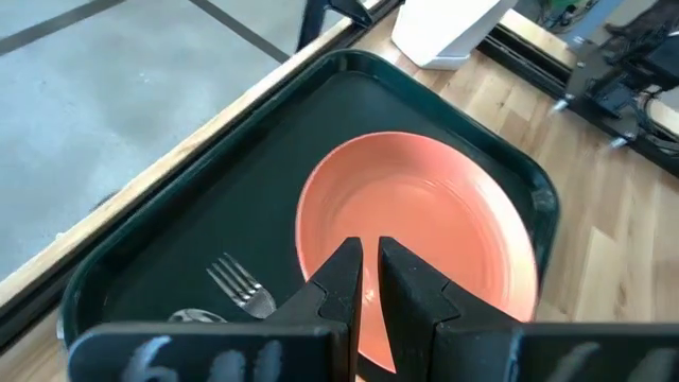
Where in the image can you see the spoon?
[192,317]

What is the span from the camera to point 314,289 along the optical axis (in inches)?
2.77

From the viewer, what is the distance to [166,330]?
0.114 feet

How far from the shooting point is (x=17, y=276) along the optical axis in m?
0.261

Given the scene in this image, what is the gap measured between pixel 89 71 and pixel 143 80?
0.200 metres

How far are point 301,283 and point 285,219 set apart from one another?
6.6 centimetres

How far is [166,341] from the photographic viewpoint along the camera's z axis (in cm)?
3.5

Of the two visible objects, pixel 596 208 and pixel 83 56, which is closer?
pixel 596 208

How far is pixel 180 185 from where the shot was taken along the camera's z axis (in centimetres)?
31.4

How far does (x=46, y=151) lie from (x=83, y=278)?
1250 millimetres

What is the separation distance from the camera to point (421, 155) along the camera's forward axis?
0.398 m

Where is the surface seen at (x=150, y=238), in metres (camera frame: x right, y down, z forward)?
(-0.167, 0.038, 0.297)

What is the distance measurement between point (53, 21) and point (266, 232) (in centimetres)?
175.7

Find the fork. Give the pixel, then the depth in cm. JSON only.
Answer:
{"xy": [239, 285], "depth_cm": 30.1}

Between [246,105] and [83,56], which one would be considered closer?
[246,105]

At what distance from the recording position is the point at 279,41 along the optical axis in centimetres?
170.4

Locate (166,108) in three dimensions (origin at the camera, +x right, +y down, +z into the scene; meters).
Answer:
(-0.702, -0.341, 1.362)

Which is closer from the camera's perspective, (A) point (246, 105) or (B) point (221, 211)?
(B) point (221, 211)

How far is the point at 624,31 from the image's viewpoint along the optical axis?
1.846 feet
